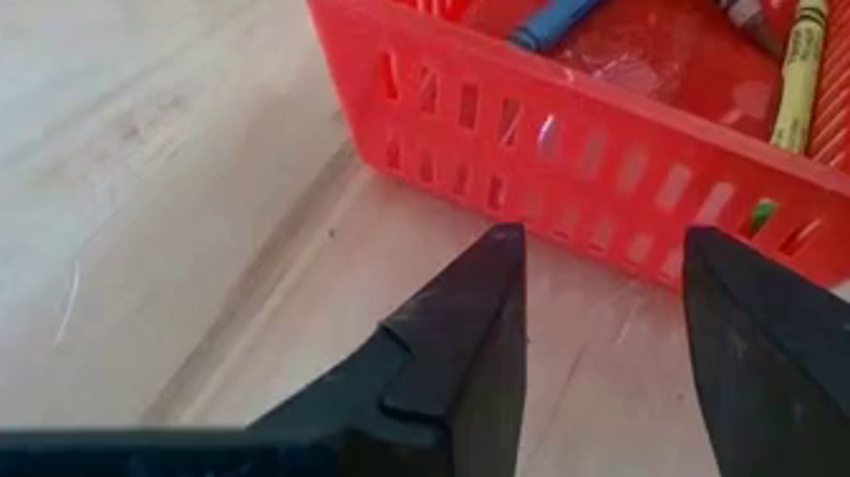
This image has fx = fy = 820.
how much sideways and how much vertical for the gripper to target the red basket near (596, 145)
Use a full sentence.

Aligning the claw with the red basket in the gripper frame takes 0.0 inches to the left and 0.3 inches up.

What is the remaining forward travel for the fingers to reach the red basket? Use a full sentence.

The fingertips would come level with the red basket after a forward move of 0.8 inches.

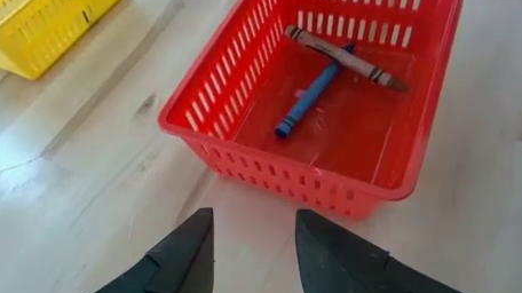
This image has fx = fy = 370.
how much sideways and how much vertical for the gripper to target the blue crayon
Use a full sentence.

Aligning the claw with the blue crayon in the gripper frame takes 2.0 inches to the right and 0.9 inches up.

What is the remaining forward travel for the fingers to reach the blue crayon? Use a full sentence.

The fingertips would come level with the blue crayon after a forward move of 5.3 inches.

